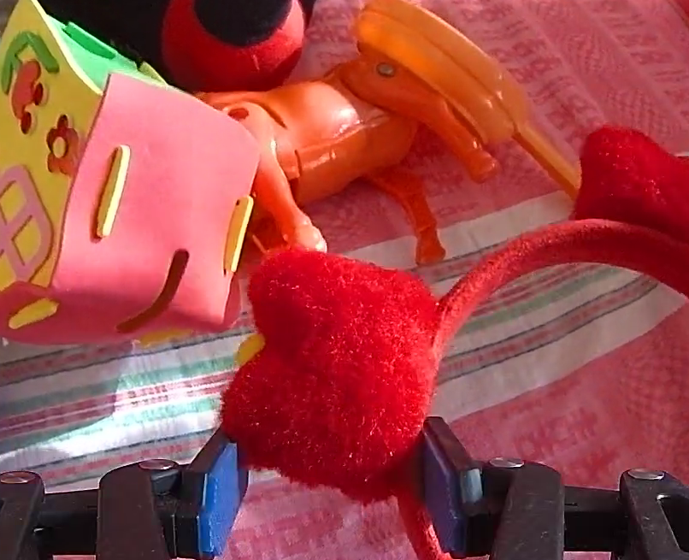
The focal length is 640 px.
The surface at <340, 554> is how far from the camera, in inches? 8 inches
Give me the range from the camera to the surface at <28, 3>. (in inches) 7 inches
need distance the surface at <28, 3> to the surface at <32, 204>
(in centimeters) 7 centimeters
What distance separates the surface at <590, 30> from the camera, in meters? 0.37 meters
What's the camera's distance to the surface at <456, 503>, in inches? 4 inches
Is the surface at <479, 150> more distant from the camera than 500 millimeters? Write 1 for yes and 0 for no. 0
